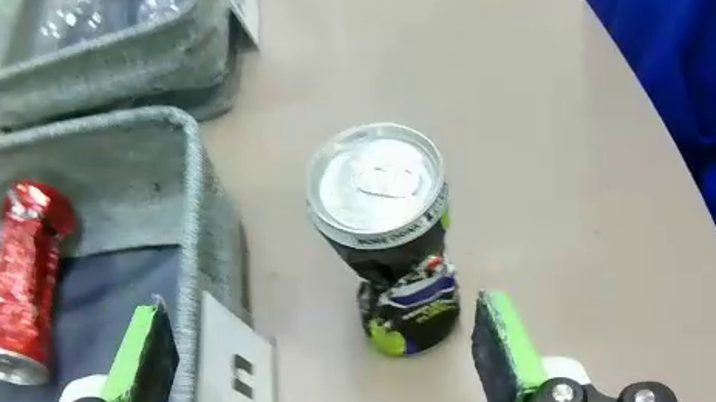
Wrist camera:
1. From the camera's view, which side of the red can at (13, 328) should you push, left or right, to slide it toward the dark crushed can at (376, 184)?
left
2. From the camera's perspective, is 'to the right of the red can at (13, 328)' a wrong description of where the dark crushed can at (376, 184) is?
no
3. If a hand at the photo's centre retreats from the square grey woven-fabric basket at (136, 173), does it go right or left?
right
